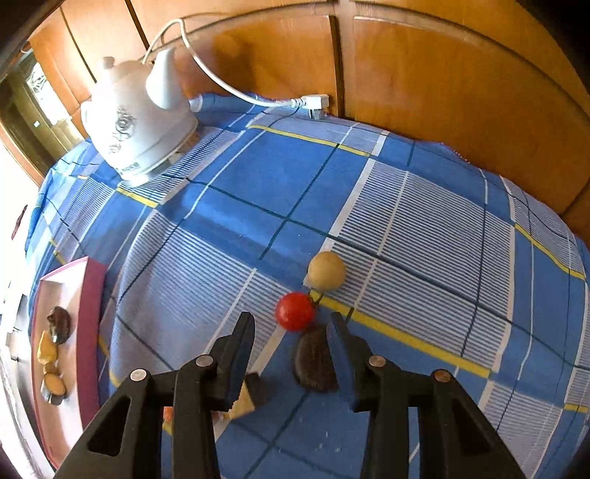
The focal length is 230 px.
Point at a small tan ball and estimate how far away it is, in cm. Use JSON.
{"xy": [326, 272], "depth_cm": 14.3}
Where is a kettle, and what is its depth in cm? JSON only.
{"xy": [138, 118], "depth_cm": 18.0}
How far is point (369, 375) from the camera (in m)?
0.07
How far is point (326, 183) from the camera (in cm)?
19.6
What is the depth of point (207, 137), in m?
0.27
